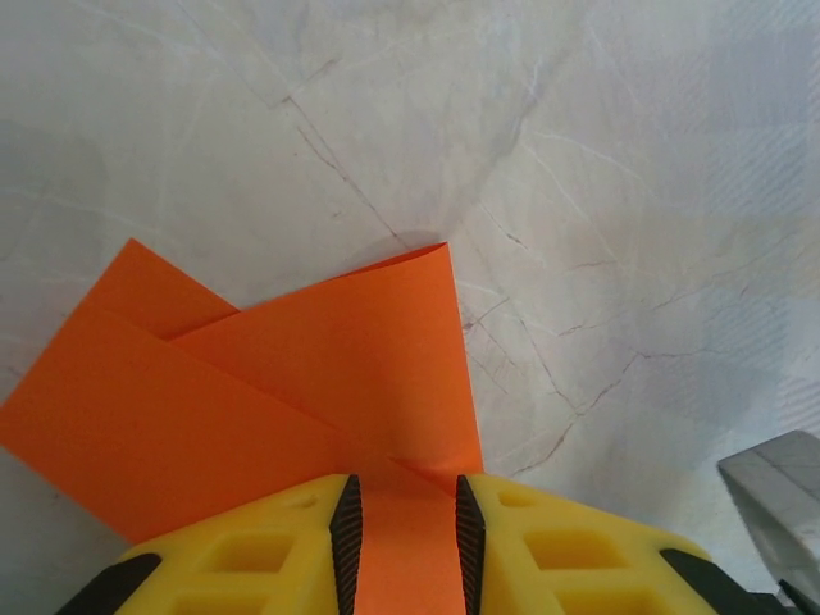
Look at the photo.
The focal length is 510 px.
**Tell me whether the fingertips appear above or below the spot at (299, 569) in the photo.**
above

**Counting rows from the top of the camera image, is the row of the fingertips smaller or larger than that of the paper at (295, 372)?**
larger

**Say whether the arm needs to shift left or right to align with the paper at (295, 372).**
left

